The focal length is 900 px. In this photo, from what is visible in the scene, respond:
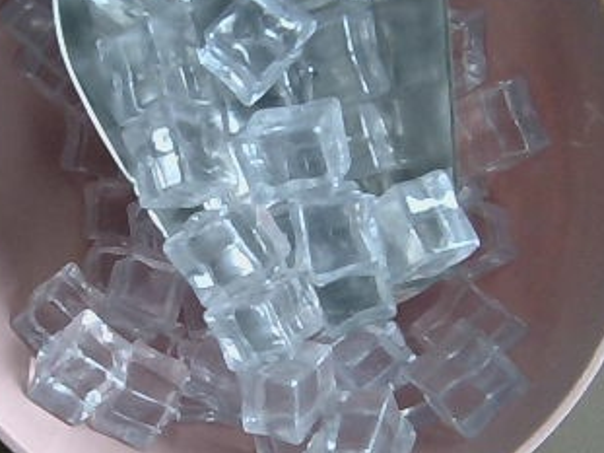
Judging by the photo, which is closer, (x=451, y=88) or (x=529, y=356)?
(x=451, y=88)

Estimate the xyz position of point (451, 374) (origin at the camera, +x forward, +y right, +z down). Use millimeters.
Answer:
(263, 43, 43)

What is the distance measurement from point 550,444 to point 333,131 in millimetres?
175

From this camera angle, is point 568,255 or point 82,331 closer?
point 82,331

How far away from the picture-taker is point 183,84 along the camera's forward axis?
9.55 inches

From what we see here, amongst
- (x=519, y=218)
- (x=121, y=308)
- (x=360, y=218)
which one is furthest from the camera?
(x=519, y=218)

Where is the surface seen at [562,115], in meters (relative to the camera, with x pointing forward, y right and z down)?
(0.284, 0.077, -0.032)

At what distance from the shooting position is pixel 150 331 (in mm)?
267

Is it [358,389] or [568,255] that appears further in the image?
[568,255]

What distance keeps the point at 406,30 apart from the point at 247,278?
0.079 metres

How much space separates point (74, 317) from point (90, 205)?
0.185ft

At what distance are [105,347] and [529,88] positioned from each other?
15.2 centimetres

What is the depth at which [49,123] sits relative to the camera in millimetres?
299

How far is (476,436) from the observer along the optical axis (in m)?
0.259

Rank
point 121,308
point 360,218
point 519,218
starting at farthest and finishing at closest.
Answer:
1. point 519,218
2. point 121,308
3. point 360,218

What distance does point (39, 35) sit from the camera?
271 mm

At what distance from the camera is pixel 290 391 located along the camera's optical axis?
9.92 inches

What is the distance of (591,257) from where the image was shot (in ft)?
0.876

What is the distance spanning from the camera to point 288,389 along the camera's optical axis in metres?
0.252

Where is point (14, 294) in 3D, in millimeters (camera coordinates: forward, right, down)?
(280, -92, 21)

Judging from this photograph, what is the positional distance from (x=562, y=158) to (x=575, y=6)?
0.149 ft

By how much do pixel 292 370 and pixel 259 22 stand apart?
0.094 metres

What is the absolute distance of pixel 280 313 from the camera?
0.246 m
